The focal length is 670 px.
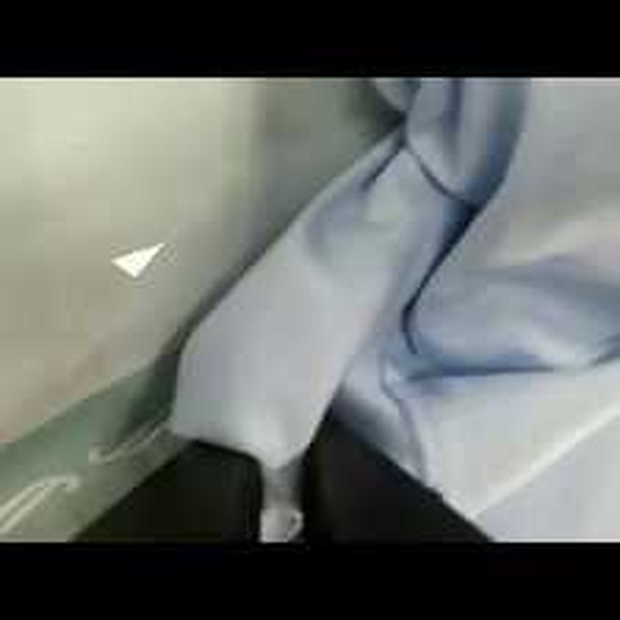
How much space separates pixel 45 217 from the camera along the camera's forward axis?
0.101 m

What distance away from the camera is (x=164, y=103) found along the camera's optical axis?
105 mm

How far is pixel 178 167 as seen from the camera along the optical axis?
0.370 ft

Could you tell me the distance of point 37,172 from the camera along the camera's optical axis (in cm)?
9.7

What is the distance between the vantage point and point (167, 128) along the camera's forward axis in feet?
0.353

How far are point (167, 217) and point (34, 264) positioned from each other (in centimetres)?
2.4

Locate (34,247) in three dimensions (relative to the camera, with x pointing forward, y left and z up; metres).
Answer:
(0.102, 0.039, 0.011)

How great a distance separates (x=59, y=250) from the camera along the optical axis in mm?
105

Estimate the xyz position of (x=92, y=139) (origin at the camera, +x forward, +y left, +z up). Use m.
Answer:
(0.100, 0.029, 0.027)

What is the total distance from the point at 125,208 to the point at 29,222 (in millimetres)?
16

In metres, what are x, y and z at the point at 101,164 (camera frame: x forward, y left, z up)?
(0.103, 0.029, 0.024)

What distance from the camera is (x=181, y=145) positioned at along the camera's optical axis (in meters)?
0.111

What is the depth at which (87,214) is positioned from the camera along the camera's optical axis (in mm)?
105

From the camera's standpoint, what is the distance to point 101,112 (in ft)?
0.324
